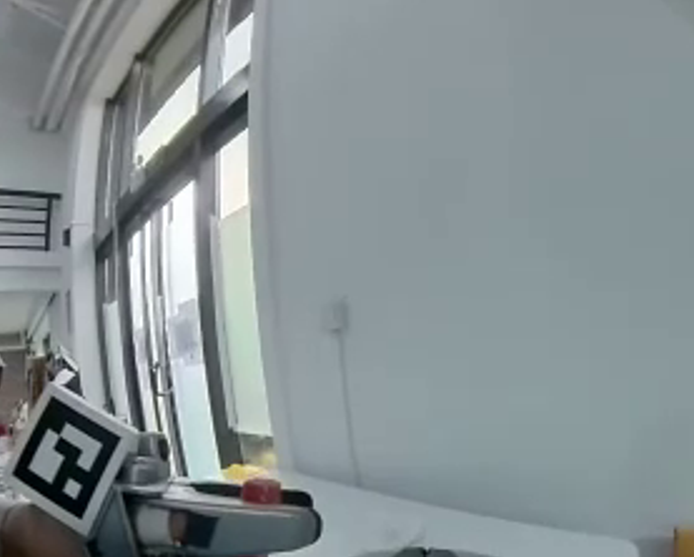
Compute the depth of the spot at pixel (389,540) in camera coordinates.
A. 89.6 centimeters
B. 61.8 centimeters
B
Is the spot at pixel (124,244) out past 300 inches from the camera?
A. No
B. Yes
A
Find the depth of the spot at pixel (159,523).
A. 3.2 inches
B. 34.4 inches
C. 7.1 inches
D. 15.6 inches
C
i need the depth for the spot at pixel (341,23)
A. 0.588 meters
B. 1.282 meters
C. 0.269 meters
B
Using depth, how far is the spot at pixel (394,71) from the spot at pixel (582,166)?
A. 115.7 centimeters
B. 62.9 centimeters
B
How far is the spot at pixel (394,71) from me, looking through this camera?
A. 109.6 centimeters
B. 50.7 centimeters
A
